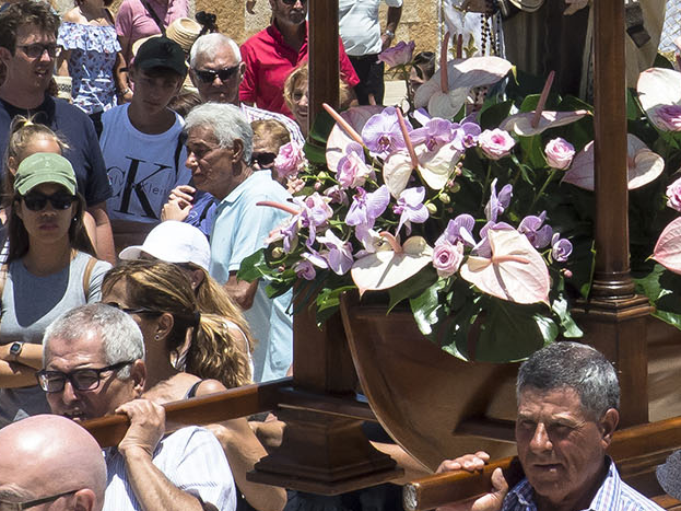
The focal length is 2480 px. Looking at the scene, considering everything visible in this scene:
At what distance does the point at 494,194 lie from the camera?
4639 mm

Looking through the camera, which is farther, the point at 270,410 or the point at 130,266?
the point at 130,266

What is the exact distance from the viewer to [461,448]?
488cm

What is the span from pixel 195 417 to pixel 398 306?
22.2 inches

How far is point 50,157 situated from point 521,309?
3.13 metres

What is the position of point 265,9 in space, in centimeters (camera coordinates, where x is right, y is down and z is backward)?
(-59, -194, -1962)

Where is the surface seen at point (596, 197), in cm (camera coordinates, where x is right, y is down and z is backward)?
(48, -11, -462)

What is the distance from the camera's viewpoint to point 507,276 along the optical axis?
4542 mm

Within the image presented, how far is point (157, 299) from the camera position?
5.92m

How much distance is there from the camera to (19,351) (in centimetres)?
712

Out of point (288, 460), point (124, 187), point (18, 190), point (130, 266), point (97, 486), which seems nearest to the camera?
point (97, 486)

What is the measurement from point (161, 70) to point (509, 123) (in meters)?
4.89

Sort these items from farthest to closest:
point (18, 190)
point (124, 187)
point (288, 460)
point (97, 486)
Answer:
point (124, 187) > point (18, 190) > point (288, 460) > point (97, 486)

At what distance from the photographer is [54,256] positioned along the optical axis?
7.46 m

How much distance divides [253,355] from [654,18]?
7.34ft

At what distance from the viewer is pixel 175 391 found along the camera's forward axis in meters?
5.77

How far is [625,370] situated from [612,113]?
19.1 inches

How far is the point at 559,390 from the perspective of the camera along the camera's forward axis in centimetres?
450

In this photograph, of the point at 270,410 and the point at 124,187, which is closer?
the point at 270,410

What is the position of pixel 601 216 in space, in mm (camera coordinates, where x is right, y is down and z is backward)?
(485, -73, -4595)

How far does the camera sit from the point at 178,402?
5.05 metres

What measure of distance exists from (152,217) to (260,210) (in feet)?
5.95

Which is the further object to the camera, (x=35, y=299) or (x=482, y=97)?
(x=35, y=299)
